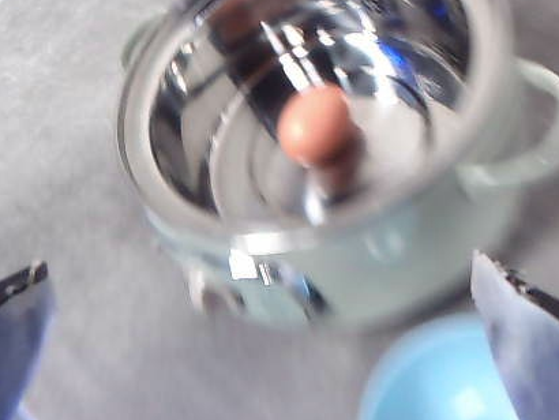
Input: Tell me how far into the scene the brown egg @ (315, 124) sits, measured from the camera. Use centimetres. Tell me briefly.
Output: The brown egg @ (315, 124) appears at a camera distance of 39.2 centimetres.
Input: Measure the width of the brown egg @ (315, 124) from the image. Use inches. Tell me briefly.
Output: The physical width of the brown egg @ (315, 124) comes out to 1.9 inches.
